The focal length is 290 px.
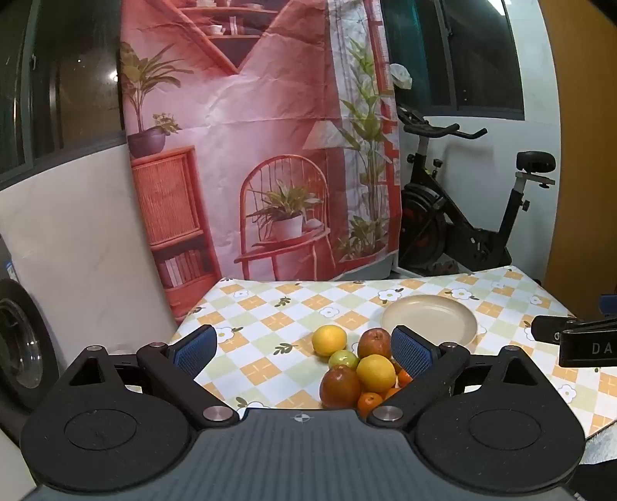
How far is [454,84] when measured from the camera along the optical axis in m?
1.38

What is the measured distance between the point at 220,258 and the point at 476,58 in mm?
1799

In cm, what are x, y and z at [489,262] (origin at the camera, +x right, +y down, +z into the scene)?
(94.7, 0.9, 124.0)

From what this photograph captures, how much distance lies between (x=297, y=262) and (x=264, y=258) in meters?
0.16

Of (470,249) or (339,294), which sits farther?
(470,249)

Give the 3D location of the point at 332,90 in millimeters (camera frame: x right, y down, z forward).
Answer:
(125, -724, 1073)

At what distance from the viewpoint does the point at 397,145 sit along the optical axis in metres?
1.38

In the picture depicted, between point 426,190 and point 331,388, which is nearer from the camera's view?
point 331,388

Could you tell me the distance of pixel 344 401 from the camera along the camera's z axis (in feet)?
1.19

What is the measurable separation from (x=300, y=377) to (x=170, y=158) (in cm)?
75.3

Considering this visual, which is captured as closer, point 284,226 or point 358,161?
point 284,226

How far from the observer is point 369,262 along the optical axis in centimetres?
149.4

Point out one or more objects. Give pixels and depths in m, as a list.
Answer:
- exercise bike [459, 217]: 1.312 m
- empty beige plate [430, 320]: 0.542 m
- printed backdrop [250, 154]: 0.967 m

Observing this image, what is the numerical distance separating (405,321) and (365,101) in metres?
1.09

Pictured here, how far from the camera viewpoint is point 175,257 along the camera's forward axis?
35.72 inches

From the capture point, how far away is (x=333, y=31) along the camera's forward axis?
38.49 inches

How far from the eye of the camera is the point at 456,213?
4.383 ft

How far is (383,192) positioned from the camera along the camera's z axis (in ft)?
4.62
